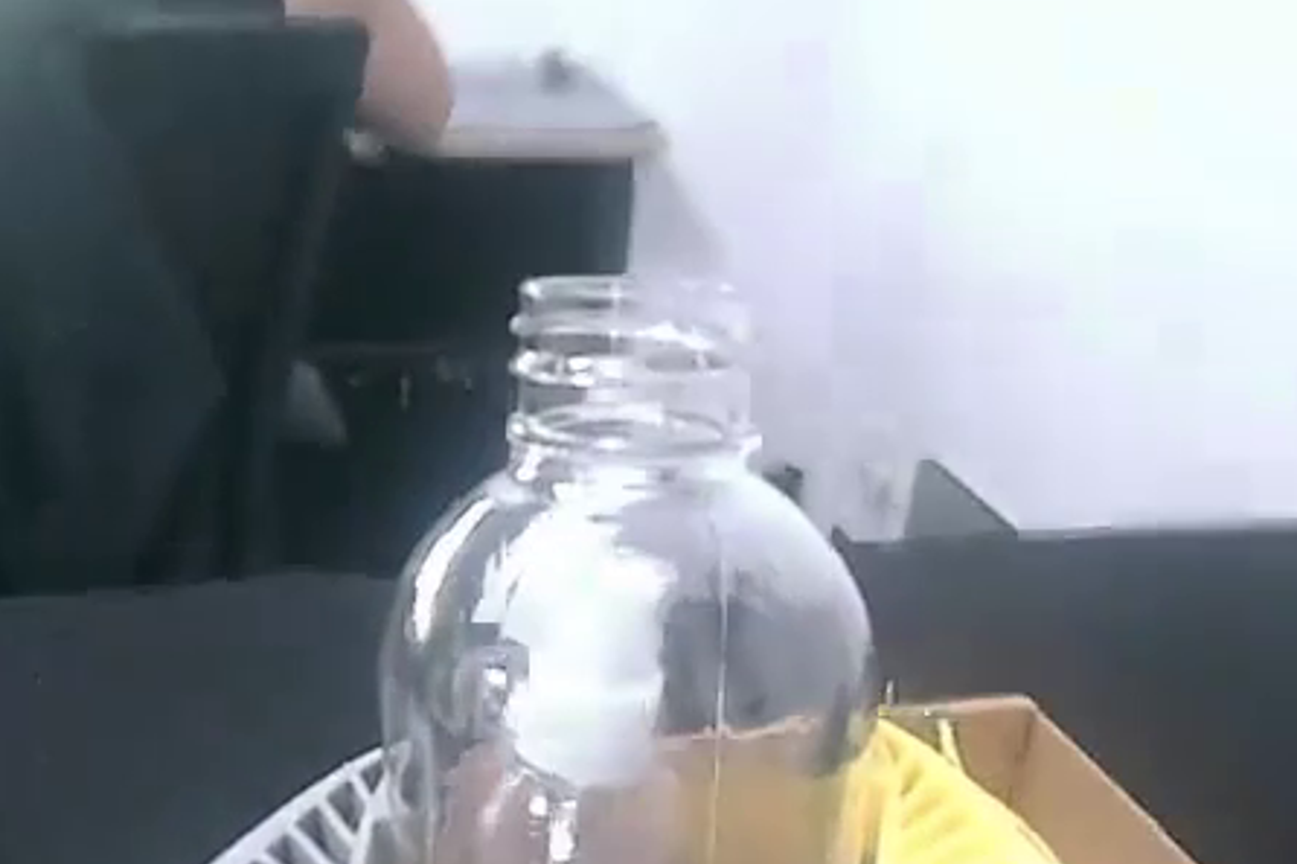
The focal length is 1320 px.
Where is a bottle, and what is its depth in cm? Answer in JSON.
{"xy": [629, 653], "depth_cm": 10.1}
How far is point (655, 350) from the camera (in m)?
0.107
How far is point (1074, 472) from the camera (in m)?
1.202
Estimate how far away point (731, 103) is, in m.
1.628
